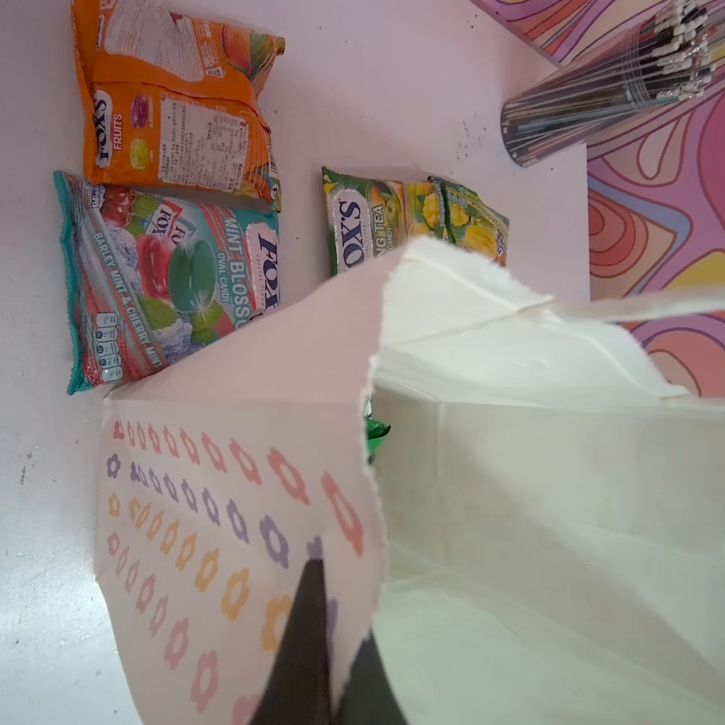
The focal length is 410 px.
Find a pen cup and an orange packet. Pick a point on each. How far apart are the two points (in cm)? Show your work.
Pen cup: pixel (602, 106), depth ≈ 44.6 cm
Orange packet: pixel (176, 106), depth ≈ 25.9 cm
Gap in the image plane ≈ 41.7 cm
Depth gap = 44.6 − 25.9 = 18.7 cm
Total distance = √(gap in the image plane² + depth gap²) = √(41.7² + 18.7²) = 45.7 cm
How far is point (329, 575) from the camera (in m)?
0.079
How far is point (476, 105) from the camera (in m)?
0.501
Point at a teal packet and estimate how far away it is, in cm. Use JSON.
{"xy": [162, 283], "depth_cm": 26.1}
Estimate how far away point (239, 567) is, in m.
0.113
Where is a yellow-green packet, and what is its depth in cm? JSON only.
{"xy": [395, 213], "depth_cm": 37.8}
